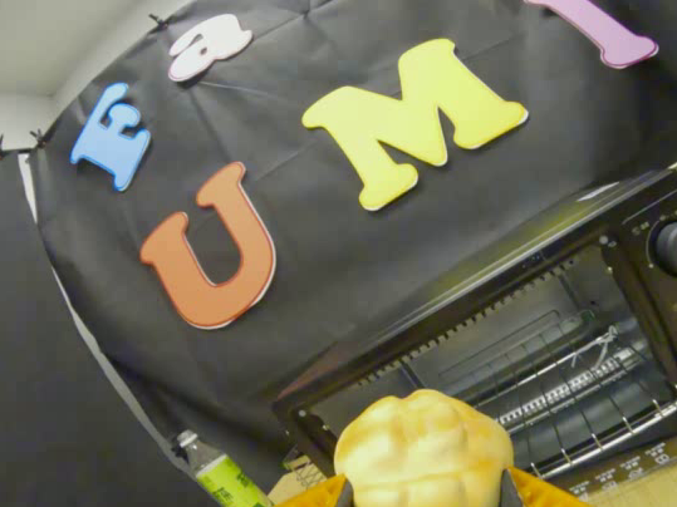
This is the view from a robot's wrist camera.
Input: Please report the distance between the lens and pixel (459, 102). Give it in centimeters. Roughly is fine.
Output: 68
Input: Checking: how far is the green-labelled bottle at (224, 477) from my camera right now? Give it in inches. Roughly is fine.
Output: 17
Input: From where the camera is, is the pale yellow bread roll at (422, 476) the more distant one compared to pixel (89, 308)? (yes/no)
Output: no
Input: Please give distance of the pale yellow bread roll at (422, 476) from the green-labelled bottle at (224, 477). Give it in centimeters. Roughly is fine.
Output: 43
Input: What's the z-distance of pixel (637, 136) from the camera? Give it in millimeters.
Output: 549
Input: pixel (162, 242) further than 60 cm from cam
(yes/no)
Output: yes
